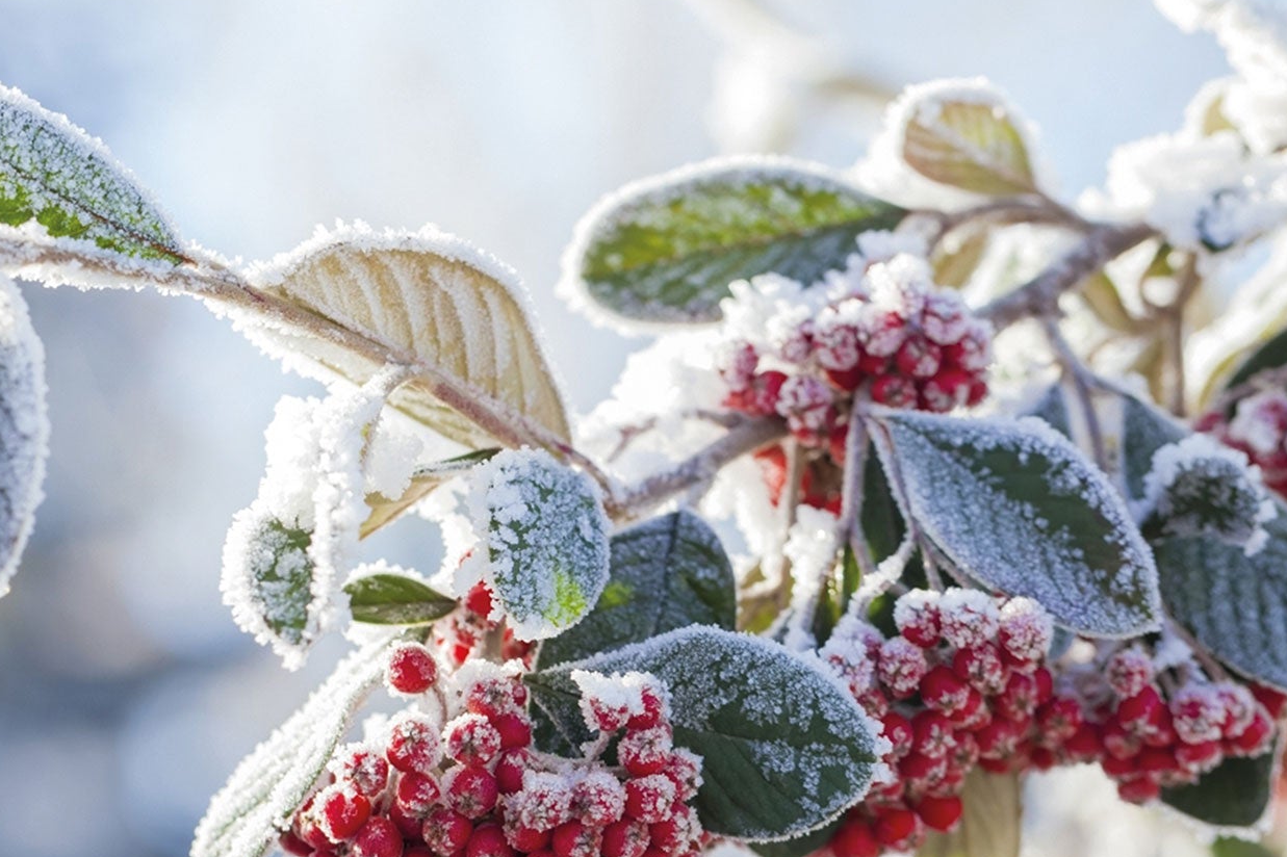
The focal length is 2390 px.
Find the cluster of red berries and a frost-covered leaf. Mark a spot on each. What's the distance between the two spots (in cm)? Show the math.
Cluster of red berries: pixel (1019, 716), depth ≈ 27.7 cm
Frost-covered leaf: pixel (714, 238), depth ≈ 32.3 cm
Offset in the image plane ≈ 6.6 cm
Depth offset = 32.3 - 27.7 = 4.6 cm
Total distance = √(offset in the image plane² + depth offset²) = √(6.6² + 4.6²) = 8.0 cm
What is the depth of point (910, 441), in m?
0.280
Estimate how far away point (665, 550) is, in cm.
27.8
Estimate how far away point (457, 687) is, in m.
0.263
